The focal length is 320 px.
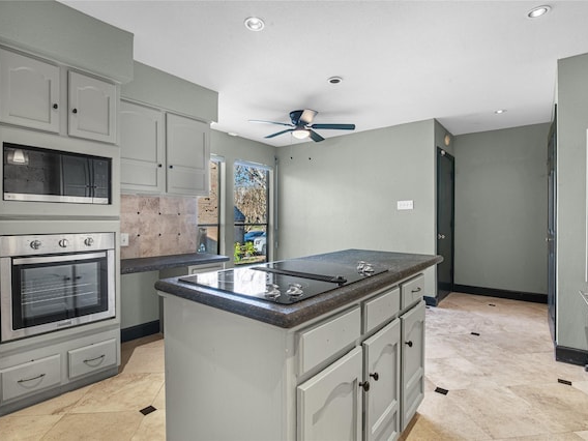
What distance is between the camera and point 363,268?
1702mm

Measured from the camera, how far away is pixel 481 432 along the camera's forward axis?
190cm

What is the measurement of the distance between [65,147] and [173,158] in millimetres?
1127

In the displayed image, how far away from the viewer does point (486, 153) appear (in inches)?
205

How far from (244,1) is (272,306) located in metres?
2.02

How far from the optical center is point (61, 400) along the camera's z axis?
225cm

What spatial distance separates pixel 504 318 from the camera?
4056mm

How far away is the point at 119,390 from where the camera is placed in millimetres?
2384

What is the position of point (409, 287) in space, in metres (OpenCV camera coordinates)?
(0.67, 0.39, 1.86)

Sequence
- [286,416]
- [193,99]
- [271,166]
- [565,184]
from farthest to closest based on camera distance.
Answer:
[271,166], [193,99], [565,184], [286,416]

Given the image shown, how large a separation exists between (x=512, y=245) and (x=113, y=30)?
5729 mm

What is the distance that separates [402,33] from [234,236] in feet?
12.4

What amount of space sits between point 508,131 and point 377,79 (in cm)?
307

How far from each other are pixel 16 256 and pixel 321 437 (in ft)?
6.91

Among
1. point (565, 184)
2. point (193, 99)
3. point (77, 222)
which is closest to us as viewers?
point (77, 222)

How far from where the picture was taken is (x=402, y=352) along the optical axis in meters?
1.75

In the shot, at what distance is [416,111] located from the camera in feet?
13.9

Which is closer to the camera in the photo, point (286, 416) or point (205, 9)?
point (286, 416)

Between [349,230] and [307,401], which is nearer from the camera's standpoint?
[307,401]

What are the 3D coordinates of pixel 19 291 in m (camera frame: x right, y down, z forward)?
(-1.73, 0.45, 2.07)

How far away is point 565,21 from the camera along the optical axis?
227 centimetres

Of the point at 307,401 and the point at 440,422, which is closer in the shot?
the point at 307,401

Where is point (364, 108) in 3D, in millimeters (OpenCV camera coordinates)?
(916, -1446, 4131)
